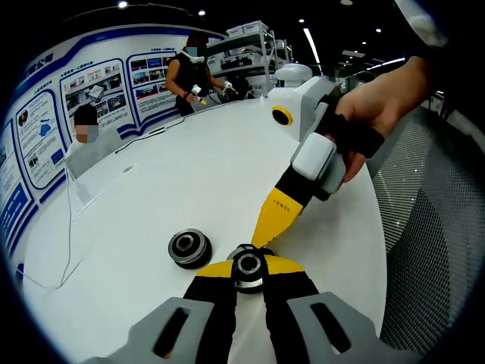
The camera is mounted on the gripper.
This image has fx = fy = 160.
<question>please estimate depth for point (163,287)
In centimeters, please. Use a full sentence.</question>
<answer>The estimated depth of point (163,287) from the camera is 12.0 cm.</answer>
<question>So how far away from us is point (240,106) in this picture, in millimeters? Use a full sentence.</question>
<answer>From the viewpoint of this photo, point (240,106) is 1057 mm away.</answer>
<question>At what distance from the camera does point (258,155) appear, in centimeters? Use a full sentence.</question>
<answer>From the viewpoint of this photo, point (258,155) is 32.7 cm away.</answer>
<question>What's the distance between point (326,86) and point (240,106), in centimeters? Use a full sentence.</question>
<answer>distance from point (326,86) to point (240,106) is roughly 106.4 cm</answer>
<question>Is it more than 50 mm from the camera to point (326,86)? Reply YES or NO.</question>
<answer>YES</answer>
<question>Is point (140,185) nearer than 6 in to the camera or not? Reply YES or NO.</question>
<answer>NO</answer>
